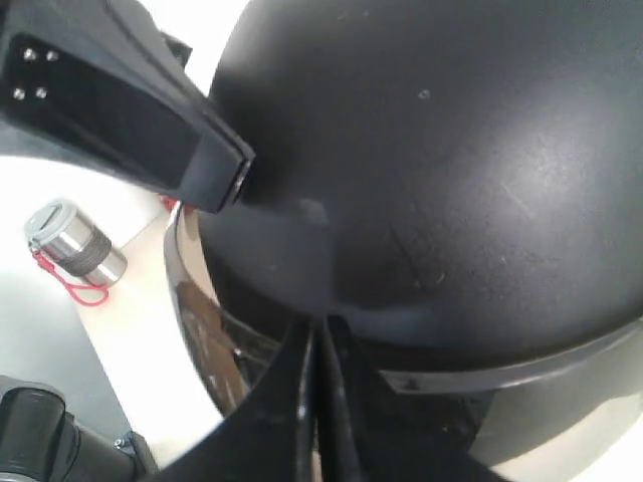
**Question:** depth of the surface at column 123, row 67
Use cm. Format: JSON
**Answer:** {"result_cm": 12.7}

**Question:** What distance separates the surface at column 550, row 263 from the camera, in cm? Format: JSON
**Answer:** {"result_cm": 11.4}

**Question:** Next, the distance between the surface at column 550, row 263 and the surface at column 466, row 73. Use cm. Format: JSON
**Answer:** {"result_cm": 5.1}

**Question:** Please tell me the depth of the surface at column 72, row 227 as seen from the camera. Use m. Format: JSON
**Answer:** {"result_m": 0.764}

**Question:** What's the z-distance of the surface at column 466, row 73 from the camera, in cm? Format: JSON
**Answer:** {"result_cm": 12.7}

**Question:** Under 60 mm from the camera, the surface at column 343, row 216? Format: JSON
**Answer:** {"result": false}

